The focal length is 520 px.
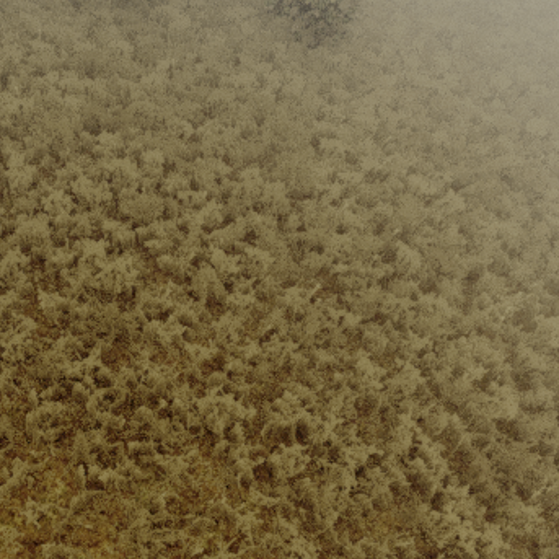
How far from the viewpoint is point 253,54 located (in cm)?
1381

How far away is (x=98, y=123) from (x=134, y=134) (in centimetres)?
82

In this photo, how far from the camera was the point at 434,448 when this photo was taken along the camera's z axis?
312 inches

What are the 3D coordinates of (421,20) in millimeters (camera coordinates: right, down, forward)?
(4412, -8431, 18009)

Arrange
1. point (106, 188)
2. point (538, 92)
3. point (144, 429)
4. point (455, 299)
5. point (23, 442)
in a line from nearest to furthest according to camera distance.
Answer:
1. point (23, 442)
2. point (144, 429)
3. point (106, 188)
4. point (455, 299)
5. point (538, 92)

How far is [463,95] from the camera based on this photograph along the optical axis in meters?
15.8

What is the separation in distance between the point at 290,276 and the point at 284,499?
3772 mm

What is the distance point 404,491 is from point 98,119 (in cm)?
906

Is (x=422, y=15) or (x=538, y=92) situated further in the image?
(x=422, y=15)

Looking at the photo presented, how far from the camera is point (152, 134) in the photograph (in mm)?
11199

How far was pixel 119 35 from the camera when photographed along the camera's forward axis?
13214mm

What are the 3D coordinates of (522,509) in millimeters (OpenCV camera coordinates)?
(3184, 3113, 7750)

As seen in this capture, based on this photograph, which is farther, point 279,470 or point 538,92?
point 538,92

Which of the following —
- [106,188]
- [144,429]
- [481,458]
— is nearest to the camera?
[144,429]

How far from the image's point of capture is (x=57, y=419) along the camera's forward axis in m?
6.67

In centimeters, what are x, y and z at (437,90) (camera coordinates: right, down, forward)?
(429, -534, 1573)

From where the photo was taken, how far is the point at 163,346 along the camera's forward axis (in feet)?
25.9

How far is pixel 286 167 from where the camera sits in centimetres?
1108

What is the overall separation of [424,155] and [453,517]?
834 cm

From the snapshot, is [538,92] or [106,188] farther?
[538,92]

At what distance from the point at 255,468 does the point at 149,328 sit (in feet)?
8.29

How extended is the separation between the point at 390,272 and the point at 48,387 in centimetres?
644

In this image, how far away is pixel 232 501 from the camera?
22.3ft
